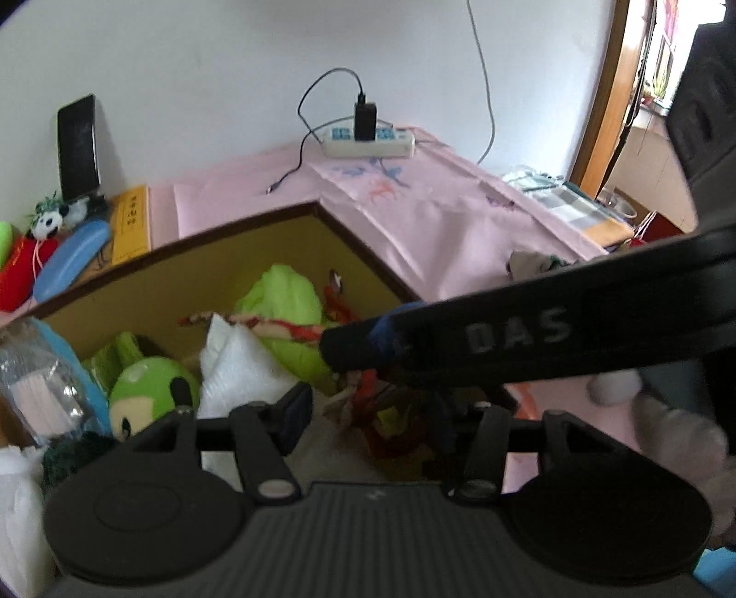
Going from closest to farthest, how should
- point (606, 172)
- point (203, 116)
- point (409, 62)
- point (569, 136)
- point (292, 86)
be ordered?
point (203, 116), point (292, 86), point (409, 62), point (569, 136), point (606, 172)

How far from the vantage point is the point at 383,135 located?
583 mm

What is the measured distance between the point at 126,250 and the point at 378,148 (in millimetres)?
447

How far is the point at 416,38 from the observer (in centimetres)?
56.3

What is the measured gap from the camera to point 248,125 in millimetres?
524

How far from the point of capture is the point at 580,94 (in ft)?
3.146

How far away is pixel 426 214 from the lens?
453mm

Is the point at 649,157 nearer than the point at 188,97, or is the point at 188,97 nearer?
the point at 188,97

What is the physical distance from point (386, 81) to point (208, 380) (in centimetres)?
69.0

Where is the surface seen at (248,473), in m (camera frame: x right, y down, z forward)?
(-0.028, 0.036, 0.064)

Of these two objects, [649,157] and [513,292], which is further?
[649,157]

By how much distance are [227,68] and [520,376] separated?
61.9 centimetres

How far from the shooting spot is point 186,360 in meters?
0.259

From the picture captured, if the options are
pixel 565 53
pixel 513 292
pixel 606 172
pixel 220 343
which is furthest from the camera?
pixel 606 172

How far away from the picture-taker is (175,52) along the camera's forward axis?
1.165 feet

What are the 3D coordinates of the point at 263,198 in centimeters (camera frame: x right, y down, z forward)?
(-16.7, -15.4, 45.7)

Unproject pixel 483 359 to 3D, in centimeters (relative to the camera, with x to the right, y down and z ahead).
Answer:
(2.1, 1.1, 6.4)

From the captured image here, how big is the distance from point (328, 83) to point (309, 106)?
5.9 centimetres

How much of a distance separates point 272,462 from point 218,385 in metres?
0.097

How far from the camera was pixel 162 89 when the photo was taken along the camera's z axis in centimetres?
38.6

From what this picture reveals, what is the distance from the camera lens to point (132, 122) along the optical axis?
0.389m

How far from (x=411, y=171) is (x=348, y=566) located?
22.86 inches

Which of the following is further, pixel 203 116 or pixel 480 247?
pixel 203 116
